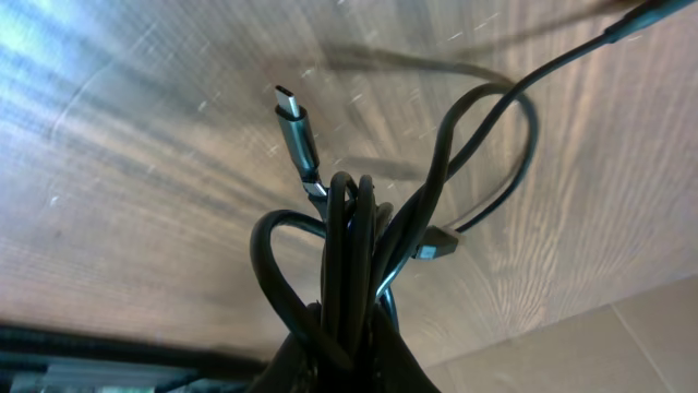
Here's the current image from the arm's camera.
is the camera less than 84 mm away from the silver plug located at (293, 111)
No.
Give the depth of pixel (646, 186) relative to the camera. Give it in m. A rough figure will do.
0.30 m.
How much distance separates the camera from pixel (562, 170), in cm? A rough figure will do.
24 cm.
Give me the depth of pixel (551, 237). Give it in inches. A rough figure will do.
13 in.
